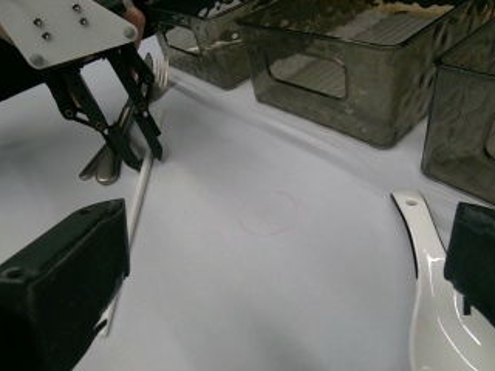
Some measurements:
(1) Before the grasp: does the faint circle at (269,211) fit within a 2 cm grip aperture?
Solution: no
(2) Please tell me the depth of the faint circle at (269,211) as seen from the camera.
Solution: approx. 22.6 cm
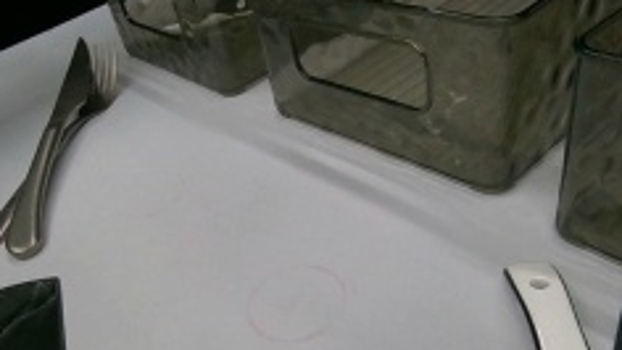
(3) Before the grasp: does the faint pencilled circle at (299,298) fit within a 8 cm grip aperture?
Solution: yes
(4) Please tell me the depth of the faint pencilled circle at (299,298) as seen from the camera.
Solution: approx. 22.7 cm
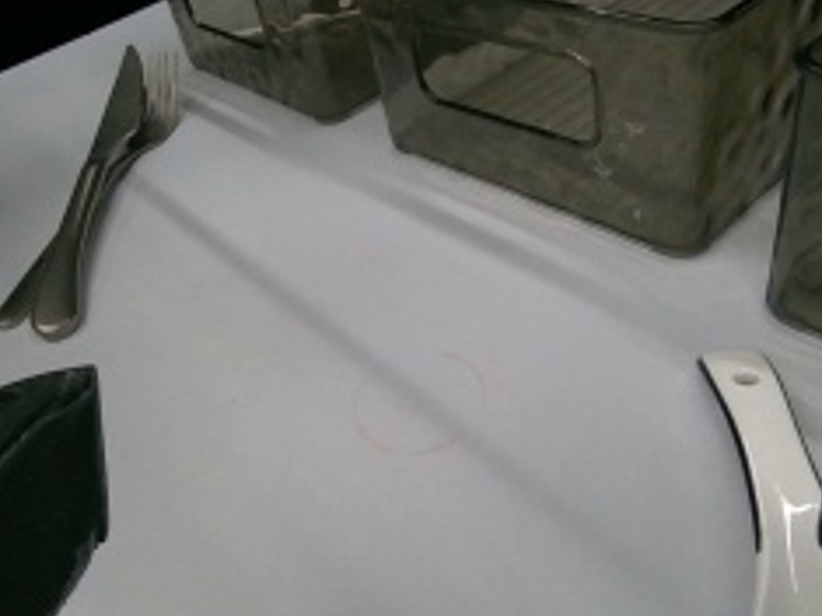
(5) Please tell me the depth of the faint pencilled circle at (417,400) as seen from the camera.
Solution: approx. 22.5 cm
